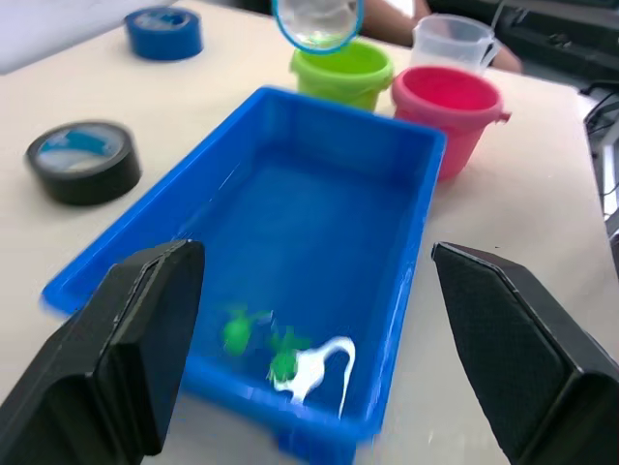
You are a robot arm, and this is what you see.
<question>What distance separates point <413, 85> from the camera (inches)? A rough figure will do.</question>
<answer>17</answer>
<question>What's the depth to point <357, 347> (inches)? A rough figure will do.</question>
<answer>10</answer>
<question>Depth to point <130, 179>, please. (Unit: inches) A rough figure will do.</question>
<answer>14</answer>
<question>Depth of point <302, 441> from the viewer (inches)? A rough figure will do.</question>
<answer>8</answer>
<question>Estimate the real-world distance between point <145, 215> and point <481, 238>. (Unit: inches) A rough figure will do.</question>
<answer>11</answer>
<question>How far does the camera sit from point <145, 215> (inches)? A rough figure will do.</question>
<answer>10</answer>
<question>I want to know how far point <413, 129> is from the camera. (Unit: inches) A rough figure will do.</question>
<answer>14</answer>
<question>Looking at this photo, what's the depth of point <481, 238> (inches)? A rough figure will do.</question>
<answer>14</answer>
